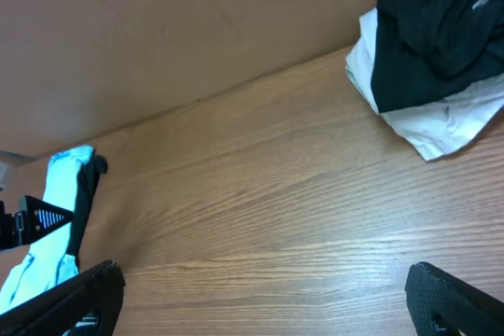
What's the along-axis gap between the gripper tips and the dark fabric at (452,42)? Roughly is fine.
31 cm
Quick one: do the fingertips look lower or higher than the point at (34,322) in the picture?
higher
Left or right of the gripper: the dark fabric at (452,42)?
right
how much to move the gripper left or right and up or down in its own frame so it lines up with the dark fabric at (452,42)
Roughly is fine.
right by 22 cm / up by 6 cm
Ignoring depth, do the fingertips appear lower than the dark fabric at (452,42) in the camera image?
yes
